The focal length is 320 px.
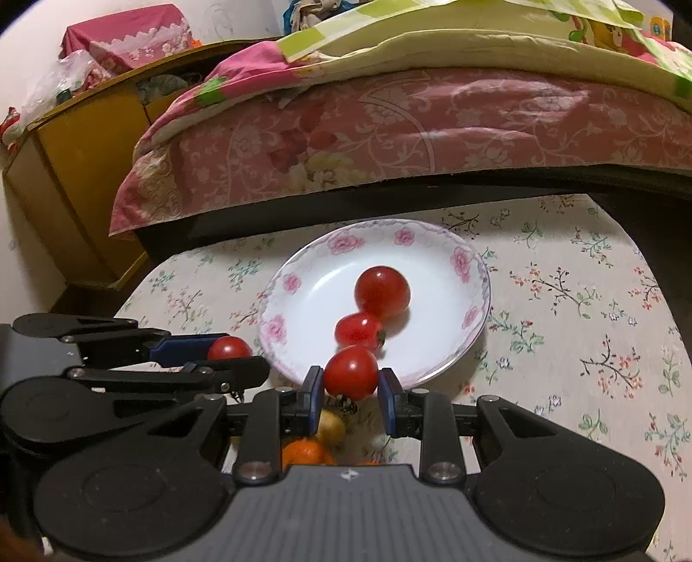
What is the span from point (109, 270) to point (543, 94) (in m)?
0.966

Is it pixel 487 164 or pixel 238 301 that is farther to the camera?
pixel 238 301

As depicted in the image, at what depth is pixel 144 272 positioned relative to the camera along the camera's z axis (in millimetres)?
791

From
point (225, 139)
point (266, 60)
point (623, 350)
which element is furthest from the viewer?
point (225, 139)

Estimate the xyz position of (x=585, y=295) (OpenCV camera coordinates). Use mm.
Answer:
(202, -5, 223)

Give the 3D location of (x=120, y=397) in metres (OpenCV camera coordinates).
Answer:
(-0.082, 0.034, 0.090)

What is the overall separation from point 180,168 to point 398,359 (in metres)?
0.380

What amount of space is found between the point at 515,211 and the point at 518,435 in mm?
279

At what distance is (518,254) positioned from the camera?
0.904 ft

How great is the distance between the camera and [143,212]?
0.403 meters

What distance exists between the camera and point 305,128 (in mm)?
303

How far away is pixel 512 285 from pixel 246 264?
29.2 centimetres

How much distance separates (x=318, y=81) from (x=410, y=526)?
34.6cm

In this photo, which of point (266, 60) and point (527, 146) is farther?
point (266, 60)

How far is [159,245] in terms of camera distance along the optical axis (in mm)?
454

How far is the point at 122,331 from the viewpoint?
0.488 feet

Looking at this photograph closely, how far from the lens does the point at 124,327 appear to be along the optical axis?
0.528ft

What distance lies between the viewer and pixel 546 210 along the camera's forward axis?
274 mm

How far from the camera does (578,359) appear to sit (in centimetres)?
18.9

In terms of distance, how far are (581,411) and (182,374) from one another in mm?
234

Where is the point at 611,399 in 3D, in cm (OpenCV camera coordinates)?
(18.0, 6.8, 16.0)

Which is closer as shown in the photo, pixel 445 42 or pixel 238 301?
pixel 445 42

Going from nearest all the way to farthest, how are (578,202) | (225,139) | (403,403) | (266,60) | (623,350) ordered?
(403,403), (623,350), (578,202), (266,60), (225,139)
